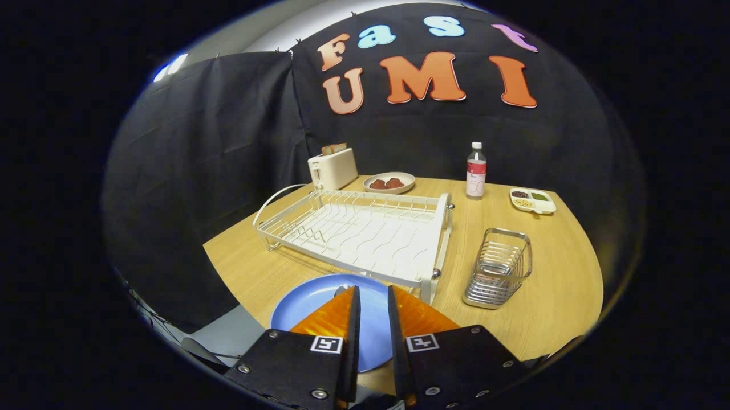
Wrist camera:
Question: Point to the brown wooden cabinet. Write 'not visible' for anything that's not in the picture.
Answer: not visible

Question: Camera distance of the bottle? Answer in centimetres. Round it. Just the number. Write 'not visible' for anything that's not in the picture.
Answer: 45

Question: Locate the white dish rack with one point. Write 'not visible' for anything that's not in the picture.
Answer: <365, 233>

Question: Point to the white toaster. Write 'not visible' for anything that's not in the picture.
Answer: <334, 168>

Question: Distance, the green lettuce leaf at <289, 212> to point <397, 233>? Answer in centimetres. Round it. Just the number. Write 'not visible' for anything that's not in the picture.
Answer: not visible

Question: Tell me the distance from the viewpoint to point <292, 144>. Answer in centimetres. Round it. Just the number.
Answer: 95

Question: What's the difference between how far point <342, 236> is and how far point <312, 291> is from the camera? Answer in centimetres. Round it. Just the number.
Answer: 16

